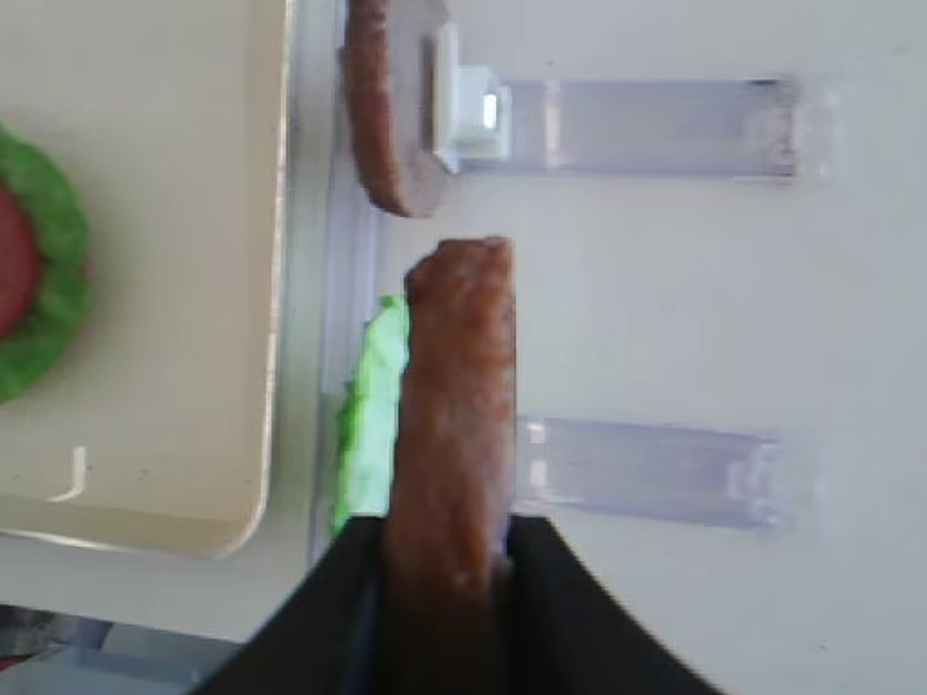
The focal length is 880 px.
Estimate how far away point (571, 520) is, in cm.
32.9
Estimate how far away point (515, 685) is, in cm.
10.4
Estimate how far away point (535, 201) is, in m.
0.331
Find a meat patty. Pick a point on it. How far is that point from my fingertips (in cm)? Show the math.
Where the fingertips would meet: pixel (445, 573), depth ≈ 12.2 cm
Meat patty: pixel (446, 561), depth ≈ 9.6 cm
Forward = object depth - fingertip depth = 9.6 - 12.2 = -2.6 cm
Right of the fingertips ≈ 0.0 cm
Down from the fingertips ≈ -0.7 cm
Total distance = sqrt(forward^2 + right^2 + down^2) = sqrt((-2.6)^2 + 0.0^2 + (-0.7)^2) = 2.7 cm
